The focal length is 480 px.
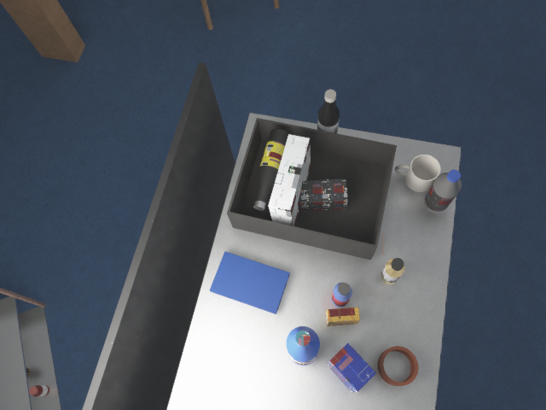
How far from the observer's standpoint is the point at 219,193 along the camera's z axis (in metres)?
1.79

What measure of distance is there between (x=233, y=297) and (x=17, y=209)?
1.49m

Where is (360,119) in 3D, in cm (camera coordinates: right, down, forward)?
(42.5, -41.6, 235.0)

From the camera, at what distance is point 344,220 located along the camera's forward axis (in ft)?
4.53

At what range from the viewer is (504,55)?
7.980 ft

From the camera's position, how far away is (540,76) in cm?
237.7

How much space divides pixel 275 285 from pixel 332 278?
0.16 meters

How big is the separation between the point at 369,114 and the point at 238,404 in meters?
1.58

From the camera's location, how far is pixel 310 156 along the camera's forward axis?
4.790 ft

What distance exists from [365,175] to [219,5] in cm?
169.3

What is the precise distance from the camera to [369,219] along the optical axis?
1.38 m

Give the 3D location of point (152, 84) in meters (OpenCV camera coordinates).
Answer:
(-0.623, -0.618, 2.497)

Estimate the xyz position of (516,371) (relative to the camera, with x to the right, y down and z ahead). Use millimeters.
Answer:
(954, 654, 1896)

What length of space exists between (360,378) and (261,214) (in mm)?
534

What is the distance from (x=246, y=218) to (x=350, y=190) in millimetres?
335

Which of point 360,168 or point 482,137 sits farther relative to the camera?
point 482,137

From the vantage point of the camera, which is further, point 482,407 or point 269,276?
point 482,407

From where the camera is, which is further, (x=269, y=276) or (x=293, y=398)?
(x=269, y=276)

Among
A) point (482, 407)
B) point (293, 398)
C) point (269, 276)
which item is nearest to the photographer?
point (293, 398)

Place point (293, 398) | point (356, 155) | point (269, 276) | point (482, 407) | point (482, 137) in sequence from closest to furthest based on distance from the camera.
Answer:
point (293, 398) → point (269, 276) → point (356, 155) → point (482, 407) → point (482, 137)

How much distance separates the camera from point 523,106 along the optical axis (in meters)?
2.32

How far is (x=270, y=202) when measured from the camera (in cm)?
124.1

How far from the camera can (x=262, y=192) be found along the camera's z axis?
4.288 feet
